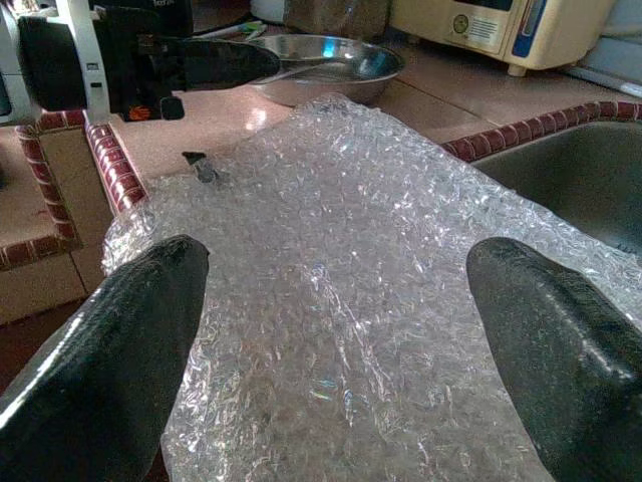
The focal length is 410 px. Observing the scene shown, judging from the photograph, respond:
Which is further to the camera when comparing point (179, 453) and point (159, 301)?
point (179, 453)

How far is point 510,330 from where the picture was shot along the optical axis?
3.17 inches

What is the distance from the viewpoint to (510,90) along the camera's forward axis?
411 mm

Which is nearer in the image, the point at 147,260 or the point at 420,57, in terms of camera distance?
the point at 147,260

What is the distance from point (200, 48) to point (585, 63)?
0.47m

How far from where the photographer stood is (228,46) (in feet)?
0.83

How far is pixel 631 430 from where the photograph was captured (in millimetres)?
54

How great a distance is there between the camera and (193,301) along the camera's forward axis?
0.09m

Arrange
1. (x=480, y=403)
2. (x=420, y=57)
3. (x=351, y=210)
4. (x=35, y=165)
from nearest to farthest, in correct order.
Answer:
(x=480, y=403) → (x=351, y=210) → (x=35, y=165) → (x=420, y=57)

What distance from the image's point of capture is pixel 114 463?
0.06 m

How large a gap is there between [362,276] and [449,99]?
29.7cm

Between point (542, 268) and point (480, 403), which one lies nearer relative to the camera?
point (542, 268)

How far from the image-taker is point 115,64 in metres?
0.22

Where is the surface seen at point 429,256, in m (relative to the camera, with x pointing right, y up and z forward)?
(0.043, -0.008, 0.158)

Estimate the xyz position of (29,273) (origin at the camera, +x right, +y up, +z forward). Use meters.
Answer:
(-0.271, -0.036, 0.373)

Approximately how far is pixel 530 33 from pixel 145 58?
365mm

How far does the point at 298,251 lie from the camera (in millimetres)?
166

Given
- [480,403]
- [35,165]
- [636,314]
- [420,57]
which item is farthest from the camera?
[420,57]

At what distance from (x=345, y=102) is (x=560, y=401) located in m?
0.26

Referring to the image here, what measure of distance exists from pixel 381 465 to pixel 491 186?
13.3 cm

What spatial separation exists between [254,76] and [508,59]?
0.966ft

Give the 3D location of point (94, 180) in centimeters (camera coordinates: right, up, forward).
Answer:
(-20.0, 4.9, 35.7)

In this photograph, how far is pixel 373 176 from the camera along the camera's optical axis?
0.20 metres
